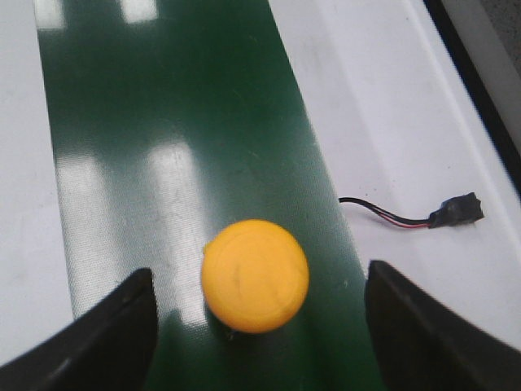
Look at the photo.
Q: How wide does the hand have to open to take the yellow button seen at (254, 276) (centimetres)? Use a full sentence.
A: The breadth of the yellow button seen at (254, 276) is about 4.0 centimetres.
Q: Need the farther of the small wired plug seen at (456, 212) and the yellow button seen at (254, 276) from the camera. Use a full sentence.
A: Of the pair the small wired plug seen at (456, 212) and the yellow button seen at (254, 276), the one farther out is the small wired plug.
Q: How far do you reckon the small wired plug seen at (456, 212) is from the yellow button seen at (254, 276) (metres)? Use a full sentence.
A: Measured in 3D, the distance from the small wired plug seen at (456, 212) to the yellow button seen at (254, 276) is 0.222 metres.
